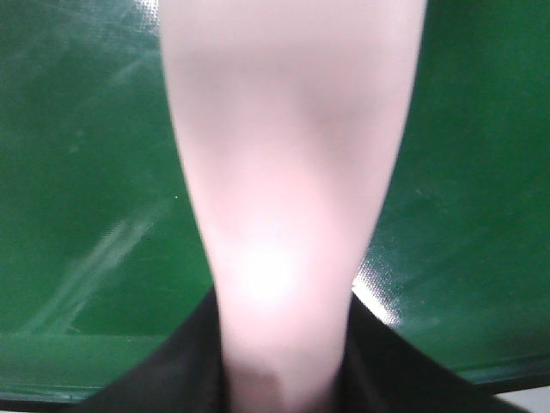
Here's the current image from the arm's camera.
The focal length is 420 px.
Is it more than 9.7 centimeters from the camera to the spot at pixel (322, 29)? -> No
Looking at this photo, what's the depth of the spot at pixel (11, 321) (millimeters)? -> Approximately 208 millimeters
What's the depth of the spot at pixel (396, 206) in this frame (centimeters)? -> Approximately 16.9 centimeters
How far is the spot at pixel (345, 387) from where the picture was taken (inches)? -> Approximately 3.2 inches
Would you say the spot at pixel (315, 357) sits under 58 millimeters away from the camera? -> No
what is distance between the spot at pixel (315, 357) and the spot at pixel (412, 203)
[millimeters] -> Approximately 102 millimeters
